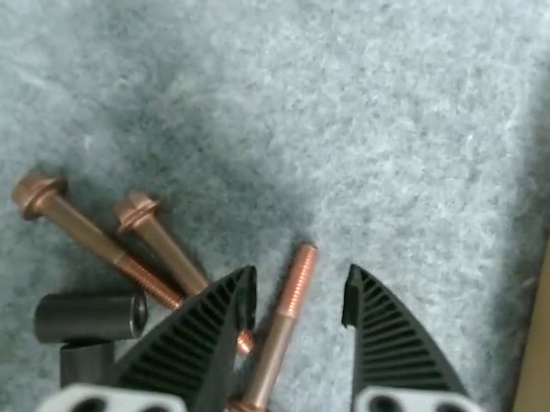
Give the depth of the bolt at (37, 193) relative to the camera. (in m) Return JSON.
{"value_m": 0.140}
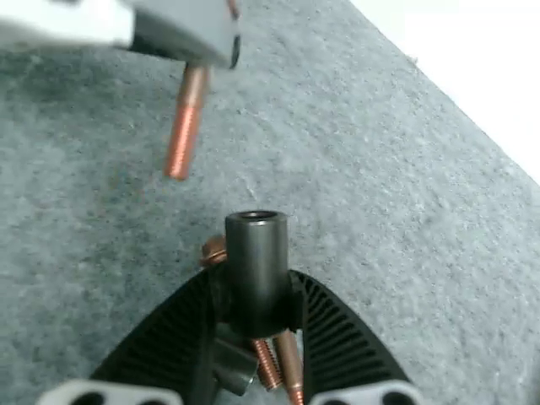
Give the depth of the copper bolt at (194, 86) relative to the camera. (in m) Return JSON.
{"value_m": 0.138}
